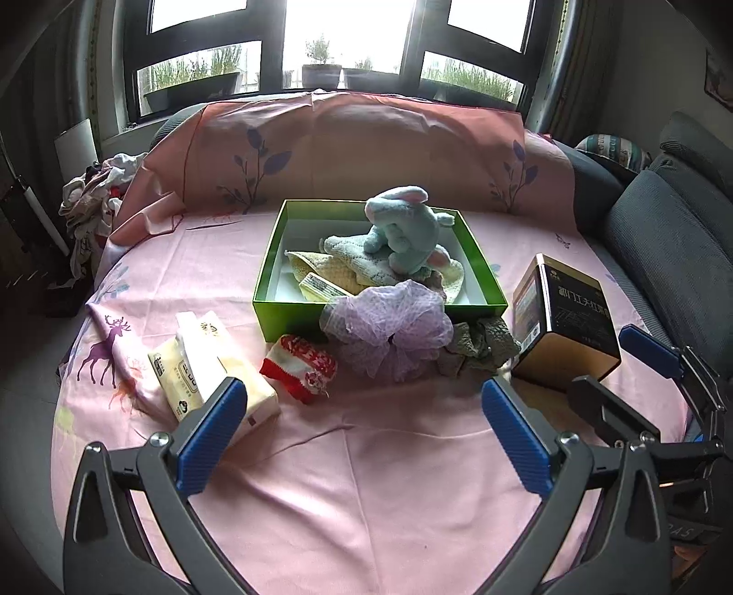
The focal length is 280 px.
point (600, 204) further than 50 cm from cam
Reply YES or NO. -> YES
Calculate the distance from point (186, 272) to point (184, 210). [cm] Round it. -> roughly 21 cm
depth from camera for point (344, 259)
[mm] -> roughly 330 mm
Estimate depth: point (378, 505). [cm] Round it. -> roughly 20 cm
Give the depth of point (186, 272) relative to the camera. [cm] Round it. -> roughly 36 cm
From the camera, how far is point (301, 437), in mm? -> roughly 237 mm
